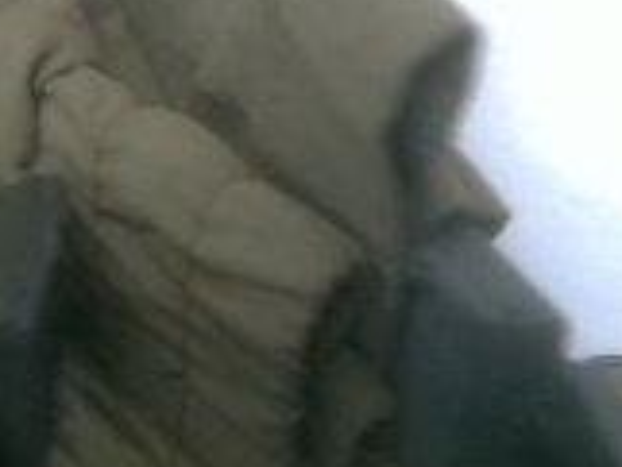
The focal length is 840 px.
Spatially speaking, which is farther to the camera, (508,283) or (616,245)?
(616,245)

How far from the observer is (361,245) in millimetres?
87

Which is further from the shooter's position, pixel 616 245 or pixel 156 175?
pixel 616 245

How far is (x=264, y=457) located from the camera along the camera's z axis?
0.085m

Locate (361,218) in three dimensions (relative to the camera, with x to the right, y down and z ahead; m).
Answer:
(0.005, -0.002, 0.087)

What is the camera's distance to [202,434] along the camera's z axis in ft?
0.282

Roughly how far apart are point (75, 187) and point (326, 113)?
0.027 meters

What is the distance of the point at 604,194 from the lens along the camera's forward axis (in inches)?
4.67

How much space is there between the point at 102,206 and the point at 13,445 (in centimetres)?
2.7

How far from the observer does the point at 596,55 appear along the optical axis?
12.3 centimetres

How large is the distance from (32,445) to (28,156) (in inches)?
1.29

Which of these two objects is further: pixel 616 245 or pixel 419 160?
pixel 616 245

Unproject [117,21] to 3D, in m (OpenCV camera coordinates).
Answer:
(-0.023, -0.025, 0.096)

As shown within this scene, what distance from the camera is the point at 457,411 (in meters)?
0.075

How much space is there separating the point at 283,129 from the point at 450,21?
1.9 cm

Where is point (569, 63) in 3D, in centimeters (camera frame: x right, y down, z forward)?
(3.4, -2.3, 12.3)

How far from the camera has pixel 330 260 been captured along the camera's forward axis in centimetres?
8.4

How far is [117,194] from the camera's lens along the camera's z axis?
8.5 centimetres

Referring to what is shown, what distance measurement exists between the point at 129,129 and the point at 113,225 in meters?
0.010

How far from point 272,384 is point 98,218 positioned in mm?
24

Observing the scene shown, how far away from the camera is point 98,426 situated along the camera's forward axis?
0.089m
